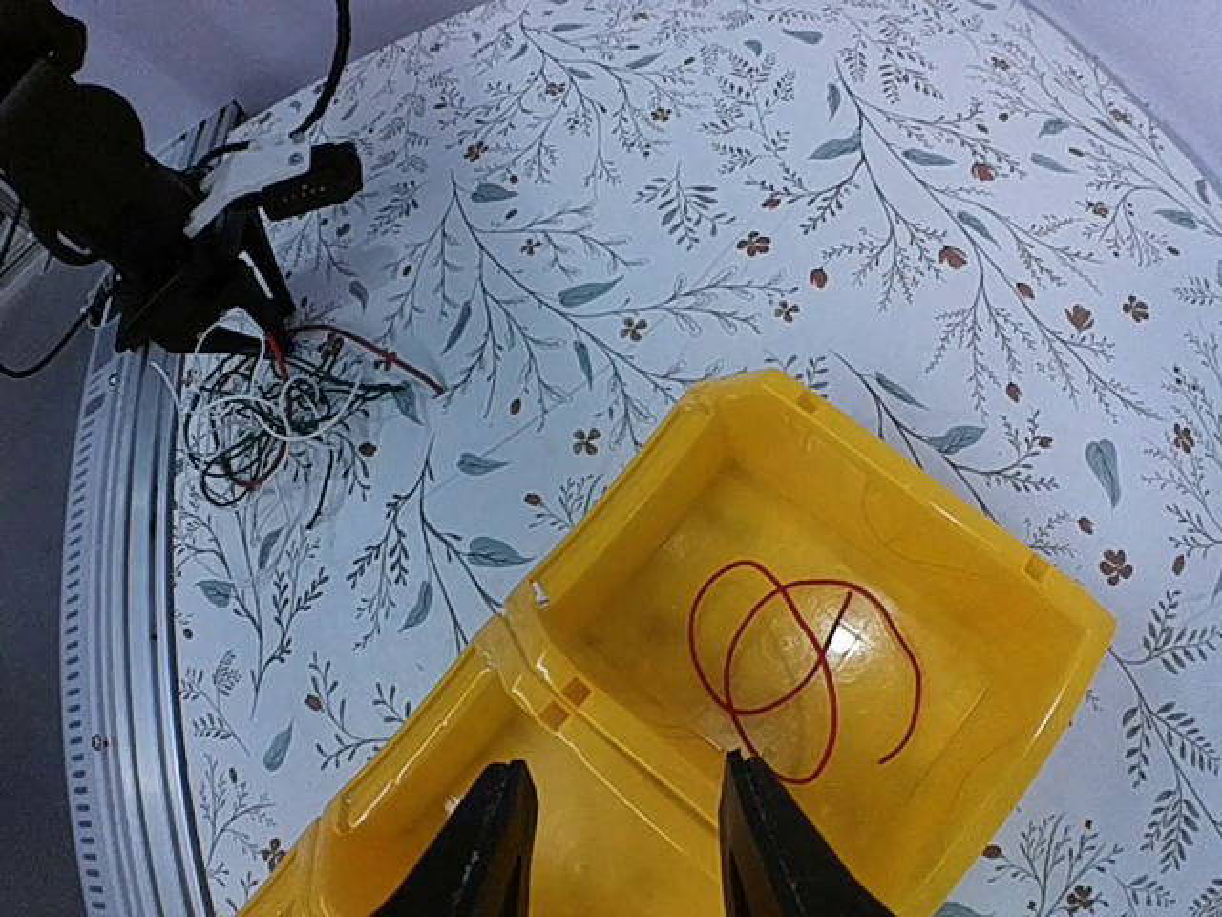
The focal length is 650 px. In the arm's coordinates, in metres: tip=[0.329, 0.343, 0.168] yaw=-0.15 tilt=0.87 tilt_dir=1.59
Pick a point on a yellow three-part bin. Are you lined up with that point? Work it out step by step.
Yellow three-part bin: pixel (579, 686)
Going straight down, the gripper lands at: (680, 758)
Offset right in the image ~ -0.028 m
Offset up in the image ~ 0.021 m
Image right, in the arm's axes = (cos(yaw), sin(yaw)) = (cos(-0.15), sin(-0.15)) = (0.989, -0.149)
Image up, in the arm's axes = (-sin(yaw), cos(yaw)) = (0.149, 0.989)
Move = offset right * image right + offset up * image up = -0.028 * (0.989, -0.149) + 0.021 * (0.149, 0.989) = (-0.025, 0.025) m
New position = tip + move = (0.329, 0.343) + (-0.025, 0.025) = (0.304, 0.368) m
Length of the move = sqrt((-0.025)**2 + 0.025**2) = 0.035 m
Lined up (within 0.02 m)? 0.035 >= 0.02, so no
